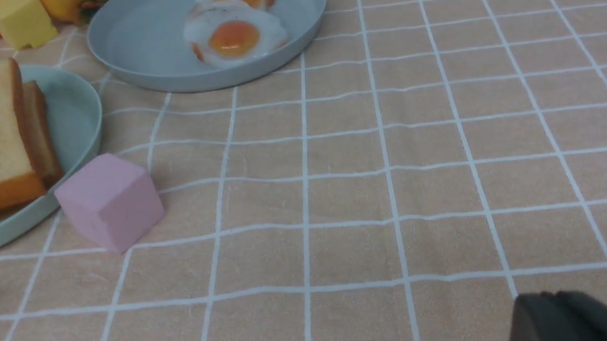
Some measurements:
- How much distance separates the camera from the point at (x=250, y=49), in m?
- 0.452 m
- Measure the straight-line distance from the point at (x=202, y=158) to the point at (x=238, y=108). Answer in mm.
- 56 mm
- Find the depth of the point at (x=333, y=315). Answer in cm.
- 27.7 cm
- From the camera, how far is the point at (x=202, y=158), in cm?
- 37.3 cm
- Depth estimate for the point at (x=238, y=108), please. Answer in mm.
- 413 mm
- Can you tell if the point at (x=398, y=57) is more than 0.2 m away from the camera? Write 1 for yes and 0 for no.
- 1
